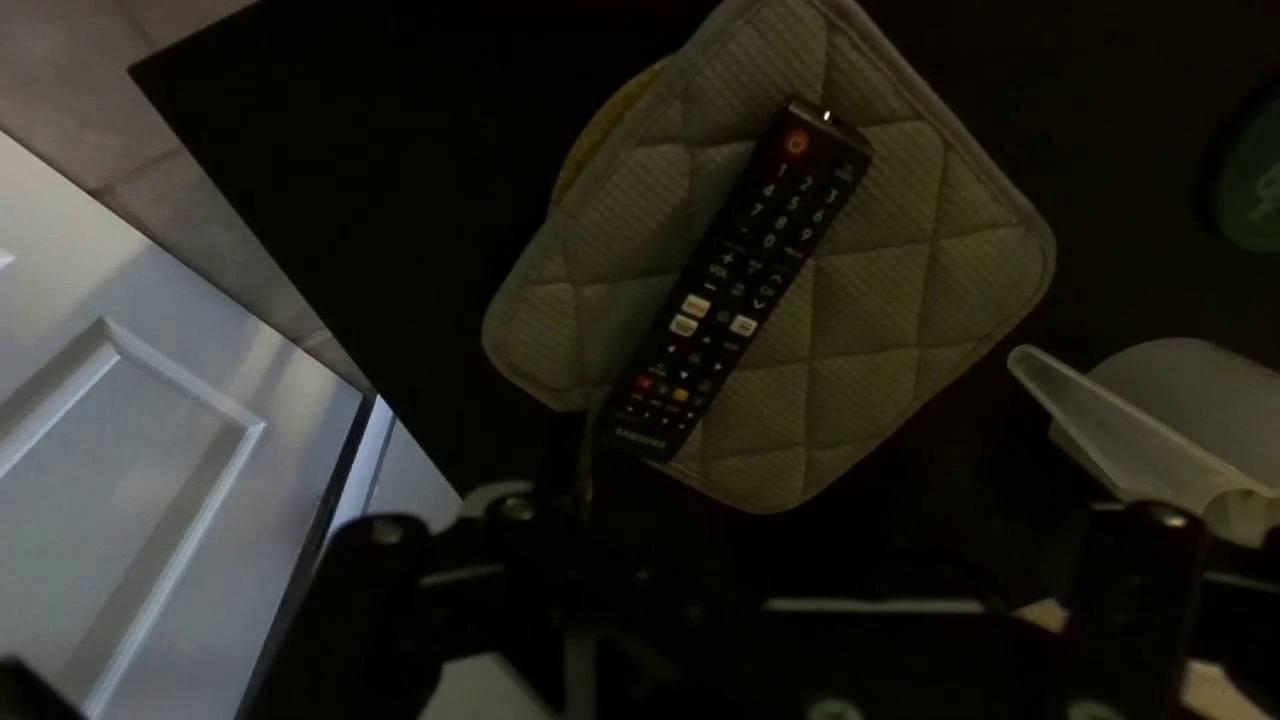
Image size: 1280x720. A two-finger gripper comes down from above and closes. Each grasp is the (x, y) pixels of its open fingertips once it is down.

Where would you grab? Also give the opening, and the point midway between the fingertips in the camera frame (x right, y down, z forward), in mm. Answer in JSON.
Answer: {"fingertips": [[647, 259], [776, 317]], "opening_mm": 65, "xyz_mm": [30, -31, 312]}

